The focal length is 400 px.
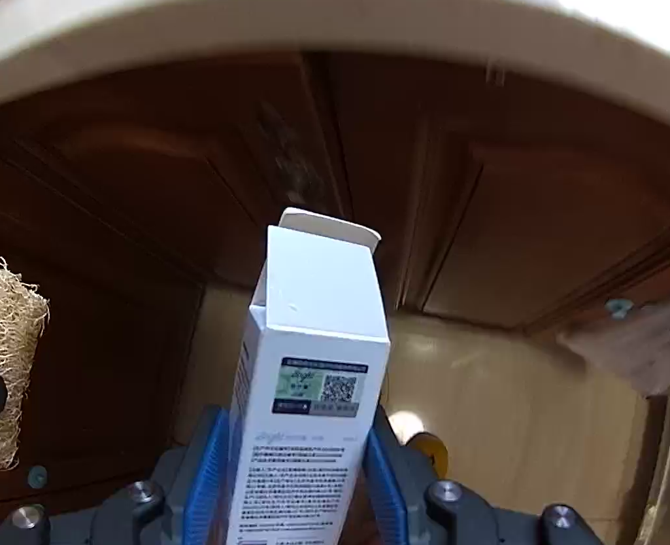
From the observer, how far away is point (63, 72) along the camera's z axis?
169 mm

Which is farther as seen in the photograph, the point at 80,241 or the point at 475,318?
the point at 475,318

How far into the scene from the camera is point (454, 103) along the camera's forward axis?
0.598ft

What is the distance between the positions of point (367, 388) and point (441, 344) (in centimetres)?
73.3

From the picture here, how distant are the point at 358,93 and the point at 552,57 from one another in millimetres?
97

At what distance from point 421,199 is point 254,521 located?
0.257 meters

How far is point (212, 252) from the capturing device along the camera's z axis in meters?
0.582

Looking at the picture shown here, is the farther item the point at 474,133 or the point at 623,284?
the point at 623,284

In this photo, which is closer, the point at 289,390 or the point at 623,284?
the point at 289,390

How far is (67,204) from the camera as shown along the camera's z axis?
0.420 metres

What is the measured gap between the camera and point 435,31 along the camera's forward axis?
0.437ft

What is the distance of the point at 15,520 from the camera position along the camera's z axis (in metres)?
0.050

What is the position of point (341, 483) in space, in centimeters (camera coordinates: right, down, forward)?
(0.3, 5.9, 10.2)

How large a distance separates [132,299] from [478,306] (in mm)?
561

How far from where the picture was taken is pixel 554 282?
421mm

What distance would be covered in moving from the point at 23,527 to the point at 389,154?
25.1 centimetres

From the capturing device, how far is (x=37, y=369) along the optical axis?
39.7 cm

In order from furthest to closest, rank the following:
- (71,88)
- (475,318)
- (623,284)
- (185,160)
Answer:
(475,318), (623,284), (185,160), (71,88)

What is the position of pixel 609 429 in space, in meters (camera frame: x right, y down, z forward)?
(0.634, 0.329, 0.700)

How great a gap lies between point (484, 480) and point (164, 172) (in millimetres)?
791

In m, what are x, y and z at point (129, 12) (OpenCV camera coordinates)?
(-0.089, -0.124, 0.139)

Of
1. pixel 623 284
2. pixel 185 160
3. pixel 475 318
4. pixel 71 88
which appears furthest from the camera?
pixel 475 318

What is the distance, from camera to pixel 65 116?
0.227 meters
